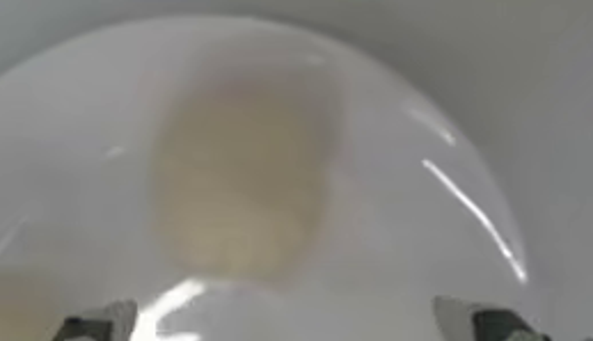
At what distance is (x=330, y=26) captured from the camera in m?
0.345

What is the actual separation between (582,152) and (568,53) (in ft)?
0.159

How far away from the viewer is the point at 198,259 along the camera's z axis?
0.331 m

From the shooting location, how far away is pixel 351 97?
1.095ft

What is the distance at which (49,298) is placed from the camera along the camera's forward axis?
31.6cm

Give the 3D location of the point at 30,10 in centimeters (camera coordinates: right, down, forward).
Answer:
(-11.3, -6.8, 31.3)

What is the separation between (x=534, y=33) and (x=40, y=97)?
0.232 meters

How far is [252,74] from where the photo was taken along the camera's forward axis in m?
0.323

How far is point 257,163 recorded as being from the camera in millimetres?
332

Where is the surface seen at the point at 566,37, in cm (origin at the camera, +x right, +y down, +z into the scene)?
(13.1, -6.5, 37.5)

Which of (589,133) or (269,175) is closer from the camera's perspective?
(269,175)

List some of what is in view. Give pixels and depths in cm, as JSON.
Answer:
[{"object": "plate", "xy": [408, 236], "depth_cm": 35.2}]

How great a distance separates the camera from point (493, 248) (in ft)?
1.177

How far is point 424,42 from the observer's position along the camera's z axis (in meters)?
0.356

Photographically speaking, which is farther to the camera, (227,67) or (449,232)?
(449,232)

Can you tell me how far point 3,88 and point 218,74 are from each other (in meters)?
0.088

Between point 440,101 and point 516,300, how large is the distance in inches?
3.97
